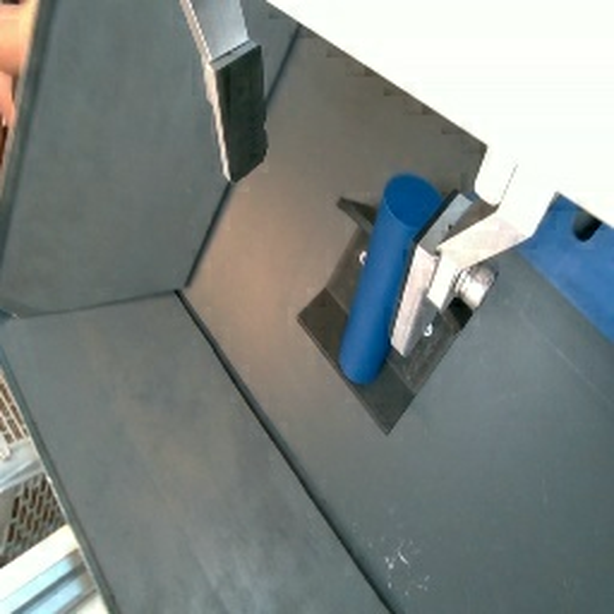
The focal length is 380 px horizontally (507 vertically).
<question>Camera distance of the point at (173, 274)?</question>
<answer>Roughly 48.2 cm</answer>
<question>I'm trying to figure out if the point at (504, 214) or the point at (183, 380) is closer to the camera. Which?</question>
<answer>The point at (504, 214)</answer>
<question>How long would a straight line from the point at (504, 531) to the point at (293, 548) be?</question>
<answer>Roughly 20.3 cm</answer>
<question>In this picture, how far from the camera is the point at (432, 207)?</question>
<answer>Roughly 23.5 cm</answer>
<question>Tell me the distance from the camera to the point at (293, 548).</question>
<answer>Roughly 39.3 cm</answer>
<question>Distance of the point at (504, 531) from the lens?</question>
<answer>Roughly 32.4 cm</answer>
